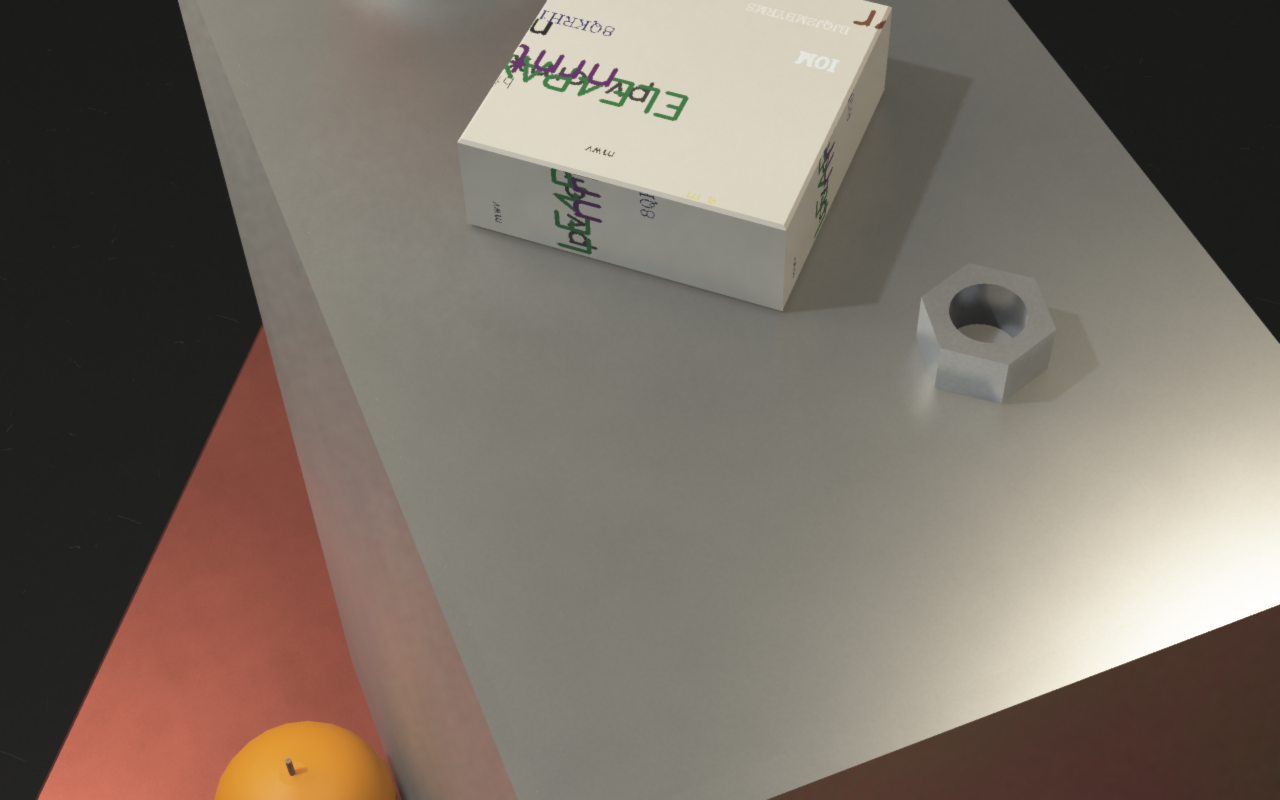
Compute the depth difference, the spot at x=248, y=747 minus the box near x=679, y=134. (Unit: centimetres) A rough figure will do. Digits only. 35
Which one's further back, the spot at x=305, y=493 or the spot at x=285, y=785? spot at x=305, y=493
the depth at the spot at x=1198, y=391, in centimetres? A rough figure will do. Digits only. 43
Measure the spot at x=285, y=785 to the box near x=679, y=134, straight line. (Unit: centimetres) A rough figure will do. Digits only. 42
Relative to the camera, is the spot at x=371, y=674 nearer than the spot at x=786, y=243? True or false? False
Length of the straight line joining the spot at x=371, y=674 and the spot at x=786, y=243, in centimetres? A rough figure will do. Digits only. 38
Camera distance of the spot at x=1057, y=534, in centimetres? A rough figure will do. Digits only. 41
